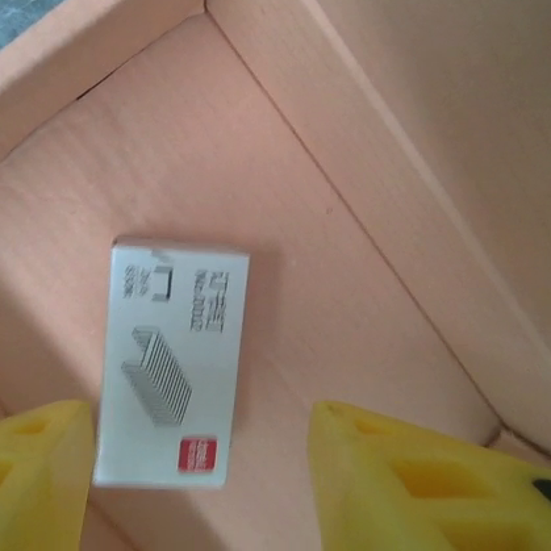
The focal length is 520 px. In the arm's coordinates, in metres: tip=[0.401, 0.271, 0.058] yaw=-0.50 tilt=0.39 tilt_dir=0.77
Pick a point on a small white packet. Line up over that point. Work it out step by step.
Small white packet: pixel (175, 368)
Where the gripper would land: (189, 380)
Offset right in the picture ≈ -0.003 m
Offset up in the picture ≈ 0.003 m
Picture right, in the arm's axes = (cos(yaw), sin(yaw)) = (cos(-0.50), sin(-0.50)) = (0.878, -0.479)
Picture up, in the arm's axes = (-sin(yaw), cos(yaw)) = (0.479, 0.878)
Move = offset right · picture right + offset up · picture up = -0.003 · (0.878, -0.479) + 0.003 · (0.479, 0.878) = (-0.001, 0.004) m
Goal = tip + move = (0.401, 0.271) + (-0.001, 0.004) = (0.400, 0.275) m
Distance to move = √((-0.001)² + 0.004²) = 0.004 m
Lined up before moving (within 0.02 m)? 0.004 < 0.02, so yes
